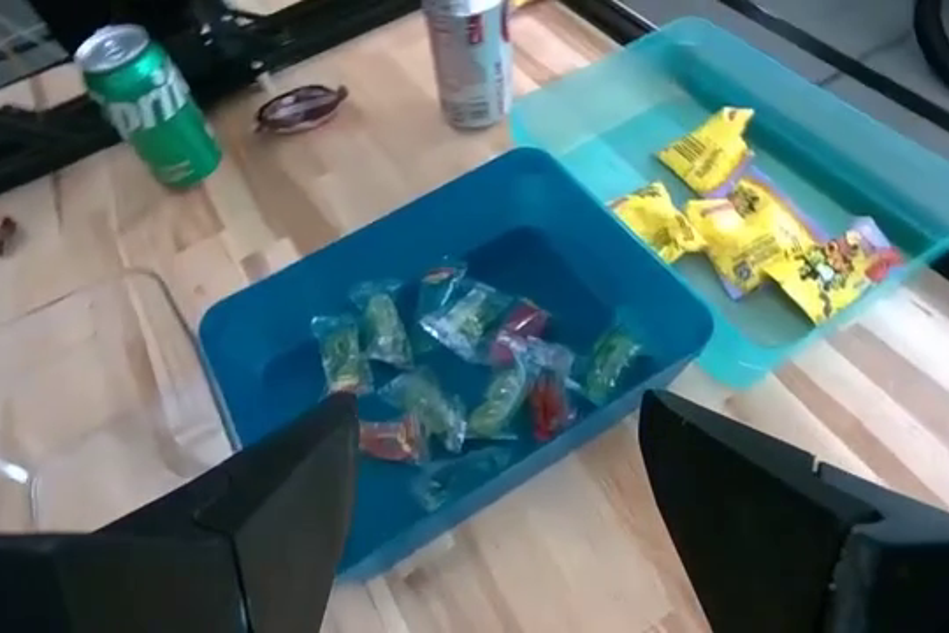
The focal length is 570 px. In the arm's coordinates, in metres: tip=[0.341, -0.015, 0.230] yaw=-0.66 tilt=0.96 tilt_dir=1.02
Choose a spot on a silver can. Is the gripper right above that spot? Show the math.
Silver can: pixel (466, 64)
Spot straight below the gripper: (541, 598)
Offset right in the picture ≈ -0.027 m
Offset up in the picture ≈ 0.370 m
Picture right, in the arm's axes = (cos(yaw), sin(yaw)) = (cos(-0.66), sin(-0.66)) = (0.790, -0.613)
Picture up, in the arm's axes = (-sin(yaw), cos(yaw)) = (0.613, 0.790)
Move = offset right · picture right + offset up · picture up = -0.027 · (0.790, -0.613) + 0.370 · (0.613, 0.790) = (0.205, 0.309) m
Goal = tip + move = (0.341, -0.015) + (0.205, 0.309) = (0.546, 0.294) m
Length of the move = √(0.205² + 0.309²) = 0.371 m
Lined up (within 0.02 m)? 0.371 ≥ 0.02, so no
